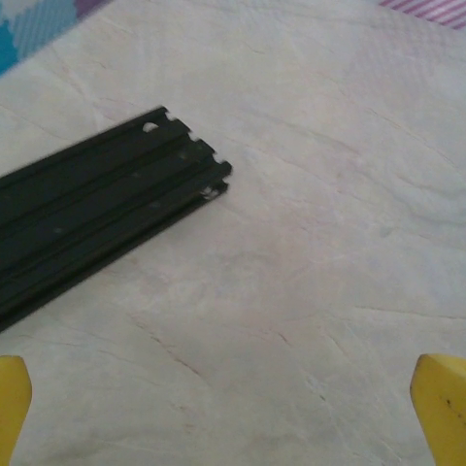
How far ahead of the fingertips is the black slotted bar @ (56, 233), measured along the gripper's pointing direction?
about 7.5 centimetres
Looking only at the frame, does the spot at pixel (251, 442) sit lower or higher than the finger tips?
lower
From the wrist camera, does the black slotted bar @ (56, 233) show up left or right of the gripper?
left
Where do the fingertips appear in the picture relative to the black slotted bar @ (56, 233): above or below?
below
